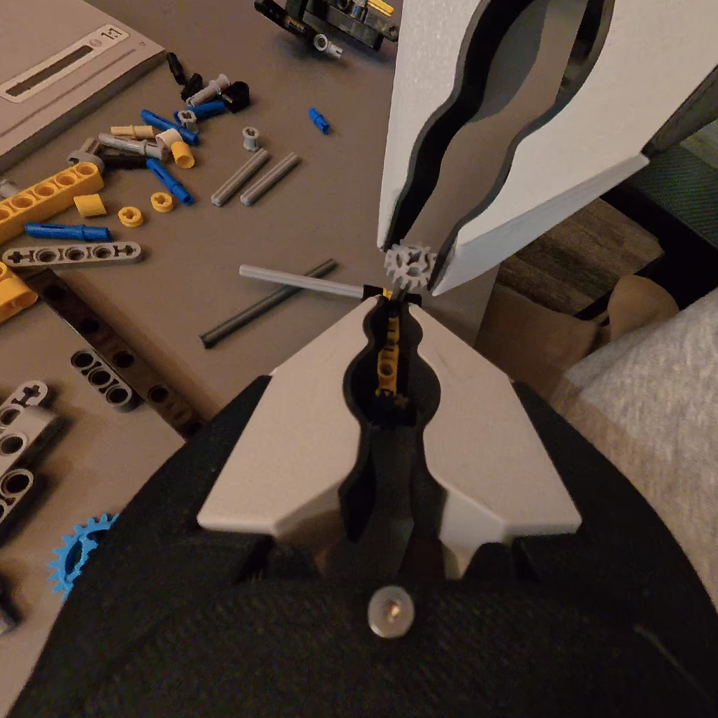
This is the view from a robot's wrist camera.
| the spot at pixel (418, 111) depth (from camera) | 9.6 centimetres. |
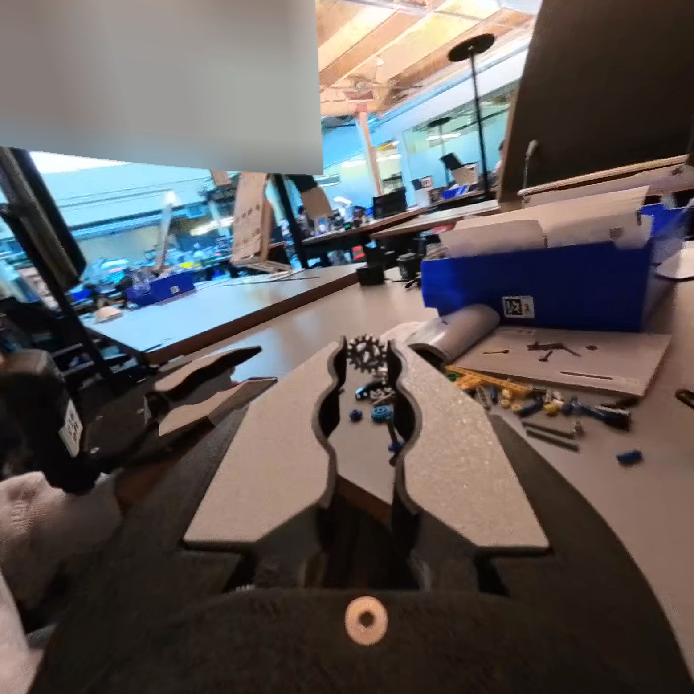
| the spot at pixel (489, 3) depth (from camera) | 411.8 centimetres. |
